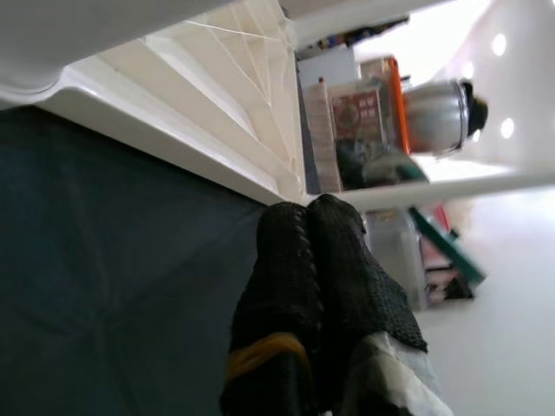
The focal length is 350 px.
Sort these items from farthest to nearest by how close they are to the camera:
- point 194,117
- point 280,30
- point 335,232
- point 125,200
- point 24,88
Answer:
1. point 280,30
2. point 194,117
3. point 125,200
4. point 24,88
5. point 335,232

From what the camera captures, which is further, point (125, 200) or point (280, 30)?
point (280, 30)

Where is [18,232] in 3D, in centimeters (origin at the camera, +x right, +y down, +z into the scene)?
(-10.6, 1.1, 14.4)

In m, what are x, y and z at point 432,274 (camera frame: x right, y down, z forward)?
(0.466, 0.210, 1.059)

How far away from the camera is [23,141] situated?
0.150 m

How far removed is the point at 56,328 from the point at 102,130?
102mm

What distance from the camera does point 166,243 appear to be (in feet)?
0.810

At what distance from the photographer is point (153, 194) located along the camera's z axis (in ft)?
0.787

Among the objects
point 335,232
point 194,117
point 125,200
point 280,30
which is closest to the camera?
point 335,232

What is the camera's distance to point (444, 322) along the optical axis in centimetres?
93.3

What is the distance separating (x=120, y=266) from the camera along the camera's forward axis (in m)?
0.198

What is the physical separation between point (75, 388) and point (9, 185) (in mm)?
95

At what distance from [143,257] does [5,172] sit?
9.5cm

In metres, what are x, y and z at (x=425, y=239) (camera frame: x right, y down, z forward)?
(0.430, 0.102, 1.023)

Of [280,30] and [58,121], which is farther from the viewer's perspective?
[280,30]

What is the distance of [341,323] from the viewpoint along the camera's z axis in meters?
0.061

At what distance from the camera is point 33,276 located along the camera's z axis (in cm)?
14.8

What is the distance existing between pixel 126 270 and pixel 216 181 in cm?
14.0

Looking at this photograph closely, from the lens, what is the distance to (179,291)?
25.5 centimetres

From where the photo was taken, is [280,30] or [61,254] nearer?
[61,254]

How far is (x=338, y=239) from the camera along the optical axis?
73 mm

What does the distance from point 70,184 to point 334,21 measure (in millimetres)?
551

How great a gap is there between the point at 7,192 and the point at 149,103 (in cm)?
11.6
